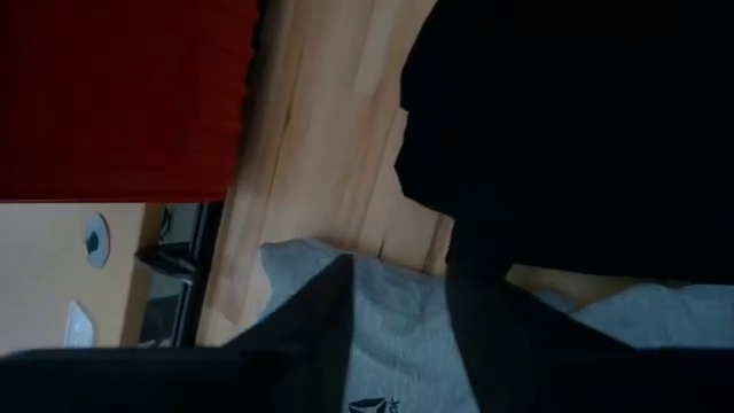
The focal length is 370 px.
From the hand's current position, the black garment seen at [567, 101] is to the right.
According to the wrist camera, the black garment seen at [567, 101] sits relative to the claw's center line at 0.042 m up.
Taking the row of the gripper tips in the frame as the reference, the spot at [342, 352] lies below it.
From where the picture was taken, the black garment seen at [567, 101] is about 0.211 m away.
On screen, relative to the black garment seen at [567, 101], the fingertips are lower.
